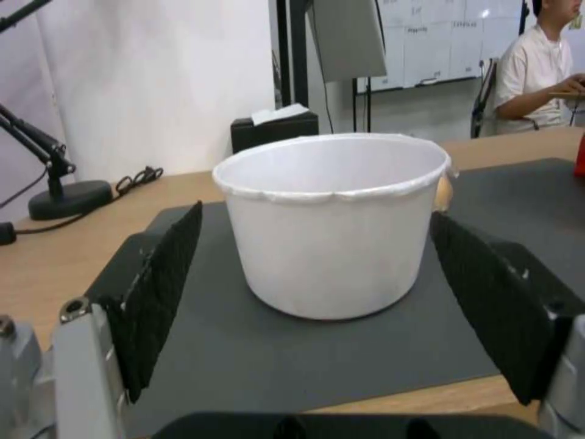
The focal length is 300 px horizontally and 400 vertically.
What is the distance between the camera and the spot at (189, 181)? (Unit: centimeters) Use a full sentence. The spot at (189, 181) lies at roughly 68.9 cm from the camera.
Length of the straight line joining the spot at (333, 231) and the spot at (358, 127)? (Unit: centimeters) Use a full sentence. Measured point to point, the spot at (333, 231) and the spot at (358, 127) are 284.5 cm apart.
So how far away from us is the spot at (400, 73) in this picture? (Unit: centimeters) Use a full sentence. The spot at (400, 73) has a depth from the camera of 272.4 cm.
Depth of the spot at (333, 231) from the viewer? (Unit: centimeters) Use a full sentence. In this image, the depth of the spot at (333, 231) is roughly 22.0 cm.
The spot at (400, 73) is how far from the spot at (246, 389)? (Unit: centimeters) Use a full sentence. The actual distance between the spot at (246, 389) and the spot at (400, 73) is close to 292.8 cm.
